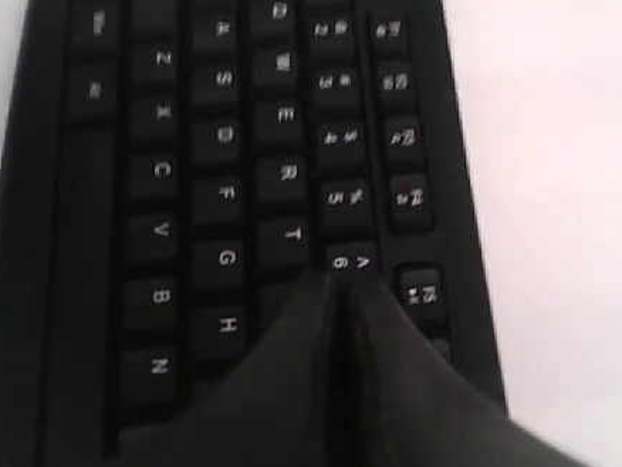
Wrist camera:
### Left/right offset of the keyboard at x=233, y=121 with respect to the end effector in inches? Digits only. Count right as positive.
-1.2

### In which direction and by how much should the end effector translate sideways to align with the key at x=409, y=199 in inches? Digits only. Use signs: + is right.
0.9

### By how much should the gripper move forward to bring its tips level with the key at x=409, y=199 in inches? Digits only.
3.4

